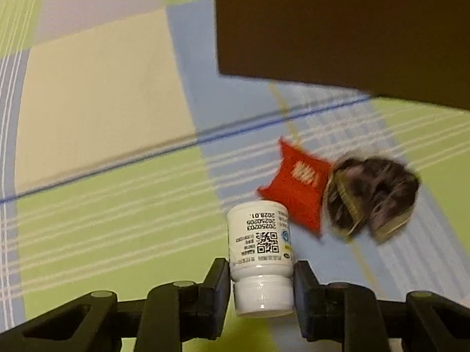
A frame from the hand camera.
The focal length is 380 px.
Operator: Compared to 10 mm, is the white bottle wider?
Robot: Yes.
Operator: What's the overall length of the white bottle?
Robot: 47 mm.
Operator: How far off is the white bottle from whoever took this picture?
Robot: 143 mm.
